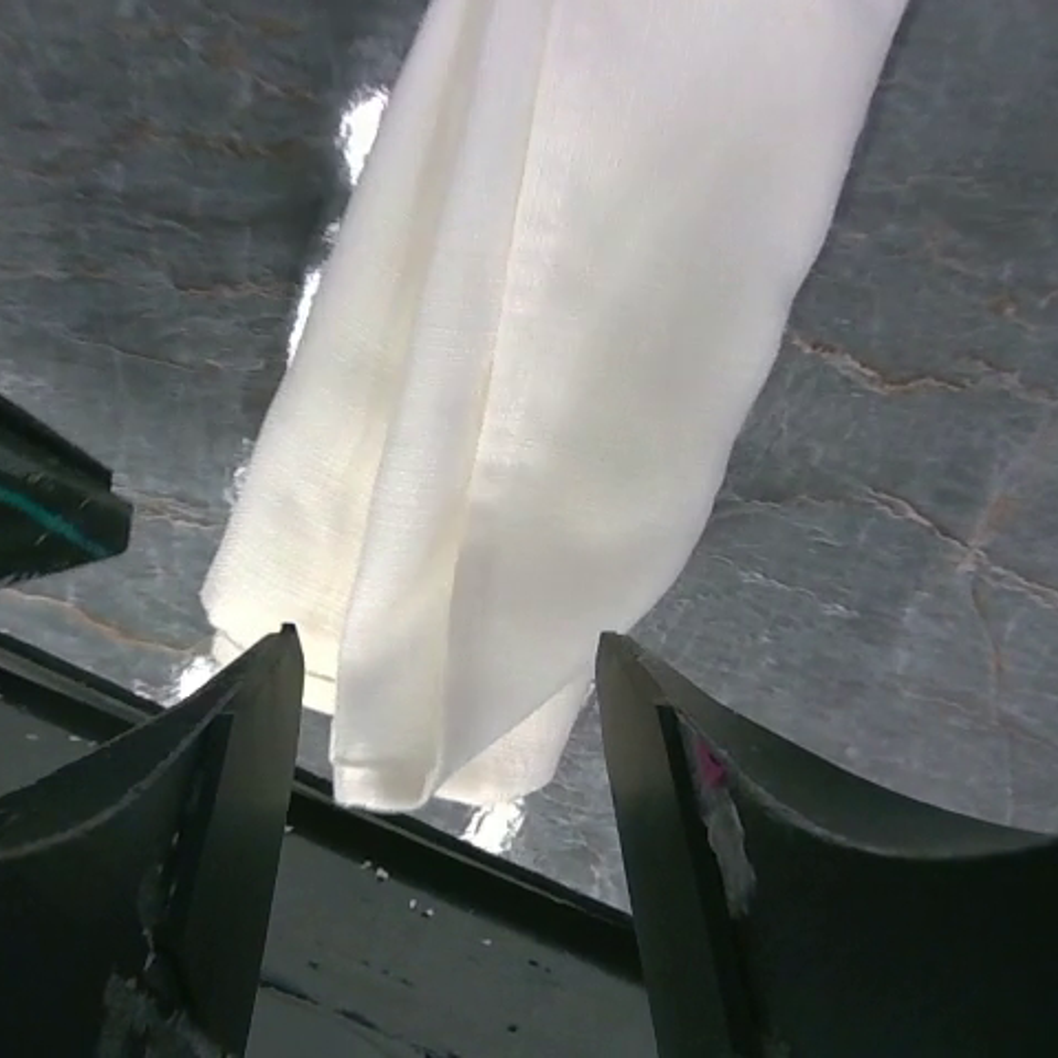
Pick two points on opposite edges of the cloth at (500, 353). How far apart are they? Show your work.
Physical span ≈ 9.9 cm
Edges: (321, 283), (732, 444)
Apparent span = √((732 - 321)² + (444 - 283)²) = 441 px
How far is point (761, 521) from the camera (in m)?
0.21
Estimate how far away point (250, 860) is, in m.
0.11
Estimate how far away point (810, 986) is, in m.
0.06
